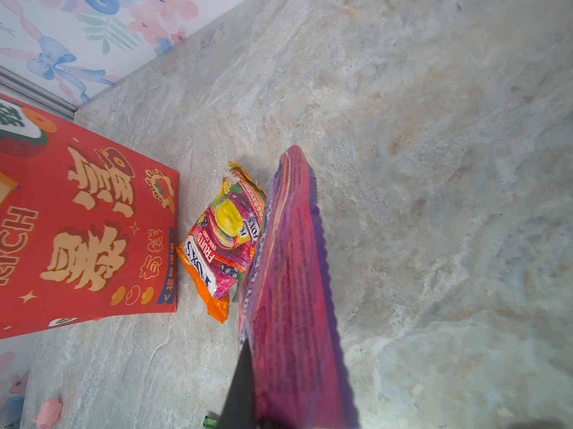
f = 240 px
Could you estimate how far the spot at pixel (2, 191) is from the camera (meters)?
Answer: Somewhere near 0.150 meters.
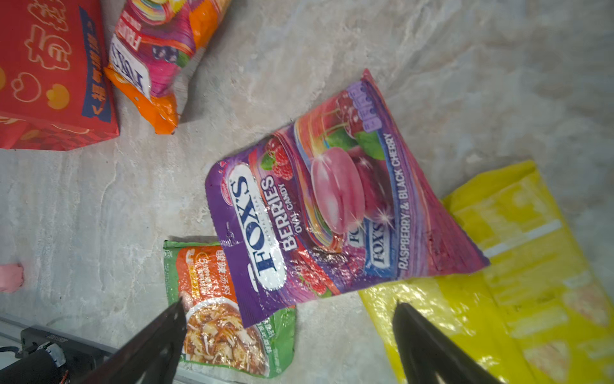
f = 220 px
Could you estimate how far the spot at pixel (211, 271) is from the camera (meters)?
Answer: Somewhere near 0.211 meters.
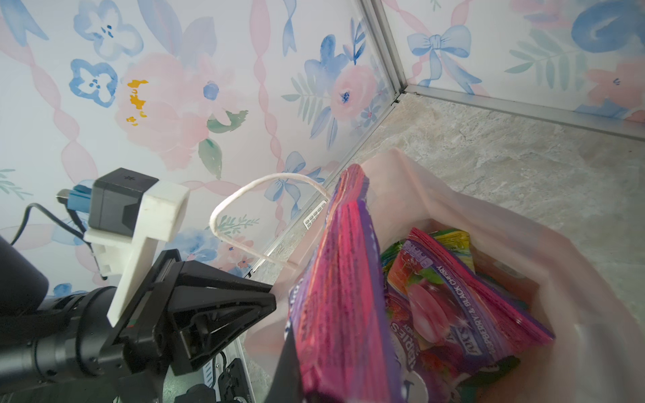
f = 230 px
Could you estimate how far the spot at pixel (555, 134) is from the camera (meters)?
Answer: Somewhere near 0.353 meters.
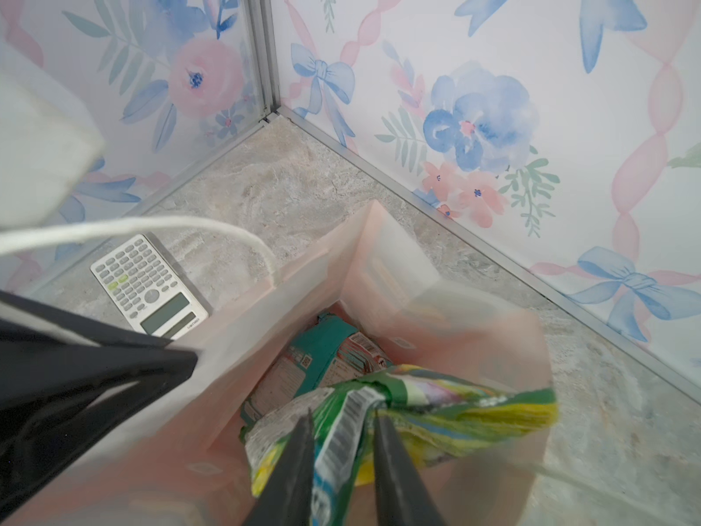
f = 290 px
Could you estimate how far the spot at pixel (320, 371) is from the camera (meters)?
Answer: Somewhere near 0.299 meters.
